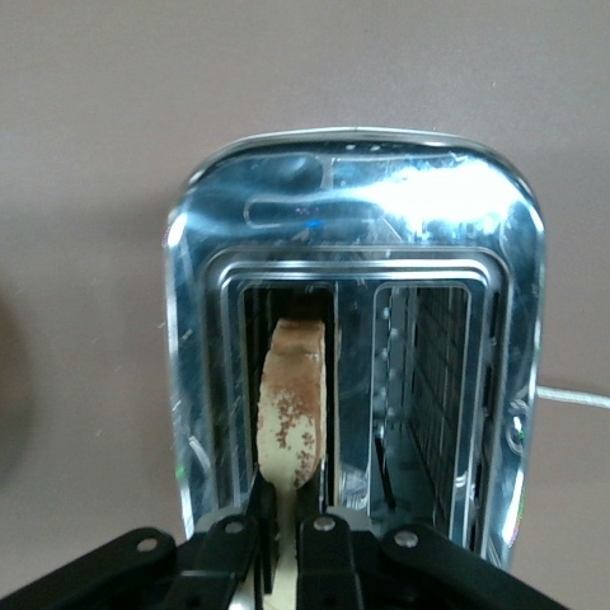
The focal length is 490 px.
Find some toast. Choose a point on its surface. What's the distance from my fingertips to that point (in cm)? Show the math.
Where the fingertips would meet: at (290, 486), depth ~ 16.4 cm
Toast: at (292, 409), depth ~ 13.5 cm
Ahead = object depth - fingertip depth = 13.5 - 16.4 = -2.9 cm
Right of the fingertips ~ 0.2 cm
Down from the fingertips ~ -3.1 cm
Distance = sqrt(ahead**2 + right**2 + down**2) = sqrt((-2.9)**2 + 0.2**2 + (-3.1)**2) = 4.2 cm
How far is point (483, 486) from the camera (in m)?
0.218
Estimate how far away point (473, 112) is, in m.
0.344
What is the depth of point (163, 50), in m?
0.335
